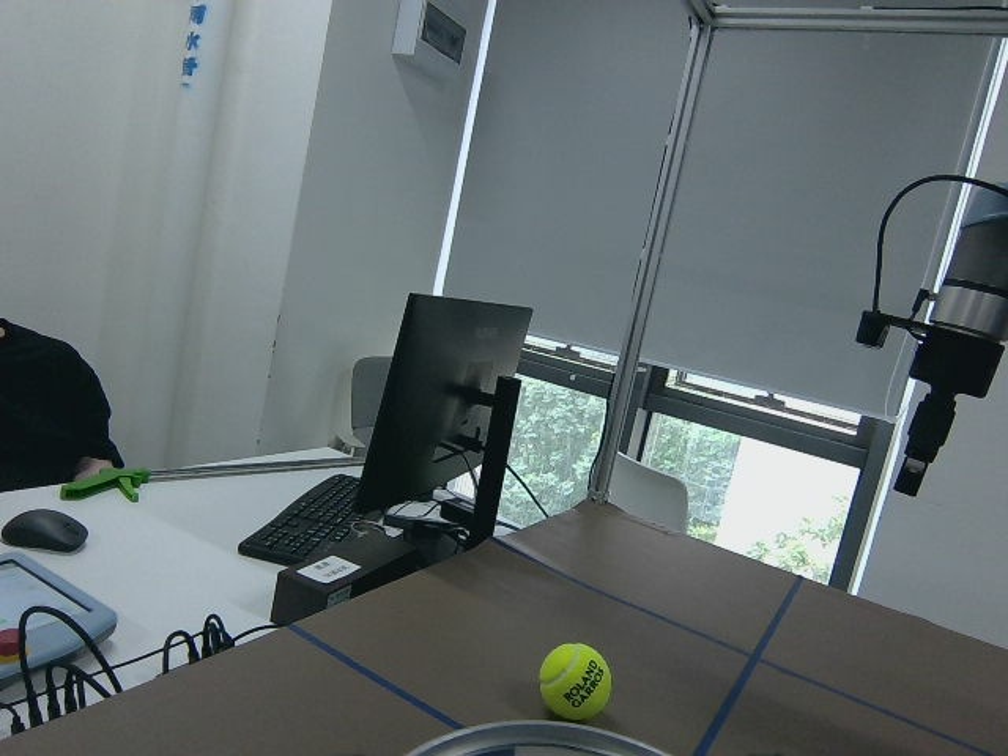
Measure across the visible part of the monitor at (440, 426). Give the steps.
Physical size ~ 32.8 cm
Endpoints: (428, 496), (464, 299)
Size in the image = sqrt((464 - 428)**2 + (496 - 299)**2) = 200 px
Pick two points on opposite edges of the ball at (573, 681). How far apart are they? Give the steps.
Physical size ~ 6.8 cm
Endpoints: (539, 681), (611, 681)
Size in the image = 611 - 539 = 72 px
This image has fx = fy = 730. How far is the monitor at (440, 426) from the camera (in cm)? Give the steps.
Depth = focal length * physical size / size in the image = 730 * 32.8 / 200 = 119.7 cm
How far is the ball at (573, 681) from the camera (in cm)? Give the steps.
Depth = focal length * physical size / size in the image = 730 * 6.8 / 72 = 68.9 cm
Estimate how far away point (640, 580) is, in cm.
107.1
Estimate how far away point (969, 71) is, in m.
2.143
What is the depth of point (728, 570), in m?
1.191
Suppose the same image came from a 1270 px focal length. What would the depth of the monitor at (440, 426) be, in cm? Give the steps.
Depth = focal length * physical size / size in the image = 1270 * 32.8 / 200 = 208.3 cm
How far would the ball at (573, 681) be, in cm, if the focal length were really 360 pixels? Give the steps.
Depth = focal length * physical size / size in the image = 360 * 6.8 / 72 = 34.0 cm
